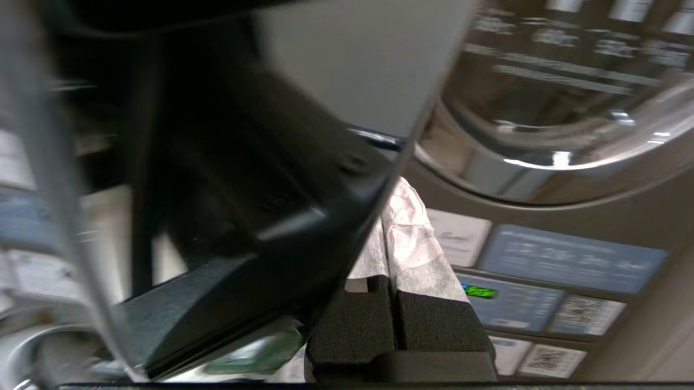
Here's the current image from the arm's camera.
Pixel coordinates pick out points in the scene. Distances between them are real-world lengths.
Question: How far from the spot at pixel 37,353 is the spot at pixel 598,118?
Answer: 118.6 cm.

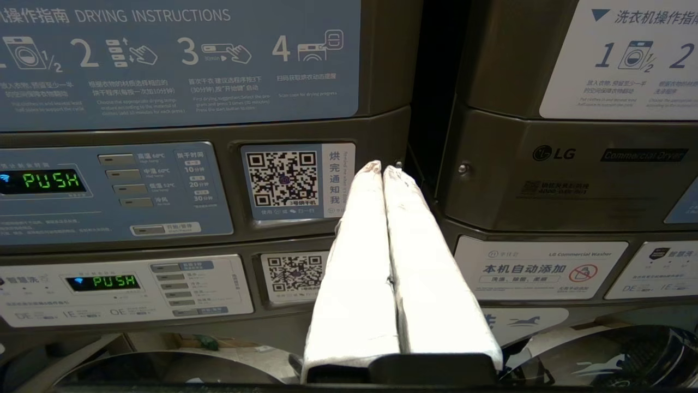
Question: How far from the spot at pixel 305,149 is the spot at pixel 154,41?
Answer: 13.3 cm.

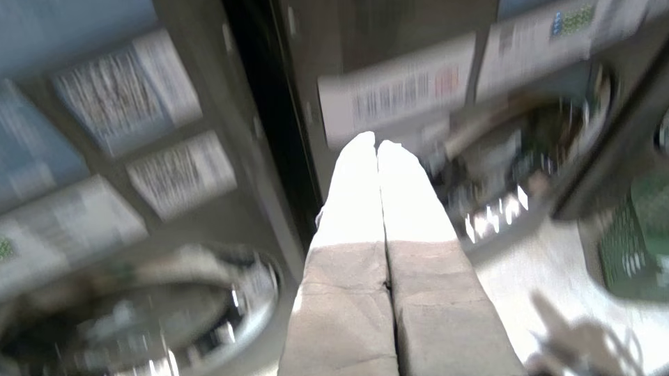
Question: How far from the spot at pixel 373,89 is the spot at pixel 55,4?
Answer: 30.5 cm.

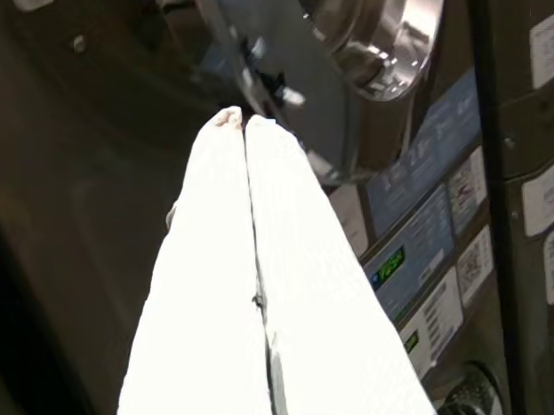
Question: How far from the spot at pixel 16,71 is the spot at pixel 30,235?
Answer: 12.0 cm.

